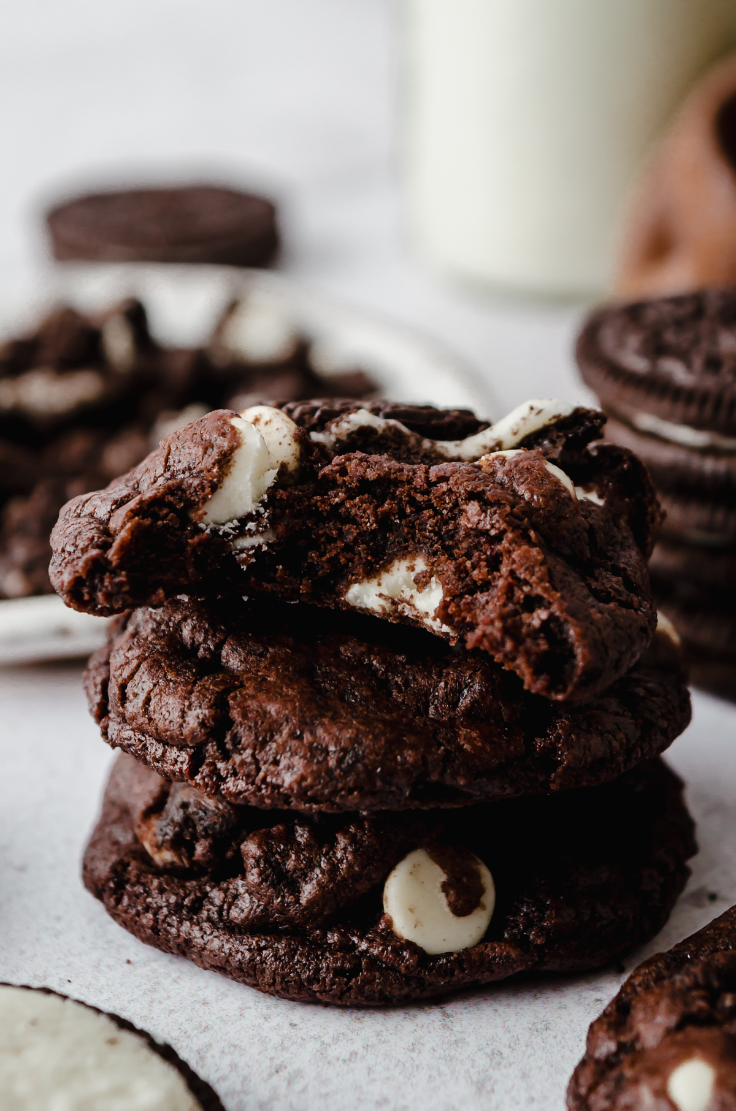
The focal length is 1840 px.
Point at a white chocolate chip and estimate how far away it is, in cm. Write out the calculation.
Position in the image: (433, 907)
Opposite edges: (387, 879), (483, 934)
Span in pixels = √((483 - 387)² + (934 - 879)²) = 111 px
Actual span ≈ 1.2 cm
Depth = focal length × actual span / span in pixels = 1840 × 1.2 / 111 = 19.9 cm
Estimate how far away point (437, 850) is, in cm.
20.0
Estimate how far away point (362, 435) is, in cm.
20.1
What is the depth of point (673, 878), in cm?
20.9
